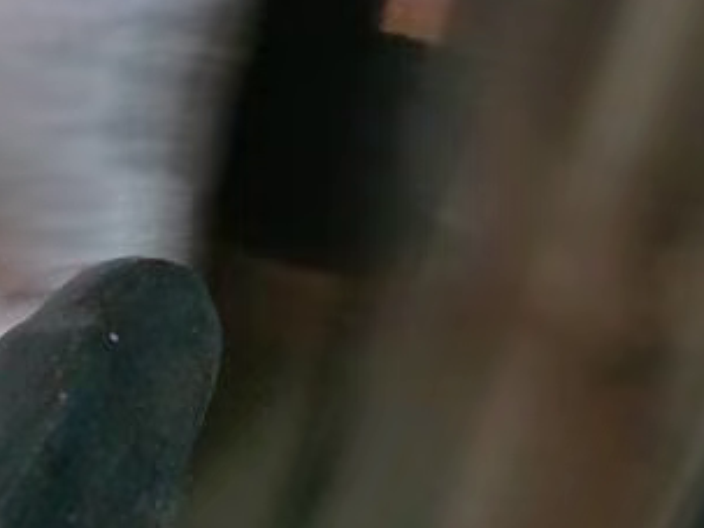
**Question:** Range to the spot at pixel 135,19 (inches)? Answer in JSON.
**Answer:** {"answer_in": 12.5}

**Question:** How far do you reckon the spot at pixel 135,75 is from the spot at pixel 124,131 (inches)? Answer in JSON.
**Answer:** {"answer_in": 0.8}

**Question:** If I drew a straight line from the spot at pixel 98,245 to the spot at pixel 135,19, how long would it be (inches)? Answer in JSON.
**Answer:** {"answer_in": 3.7}

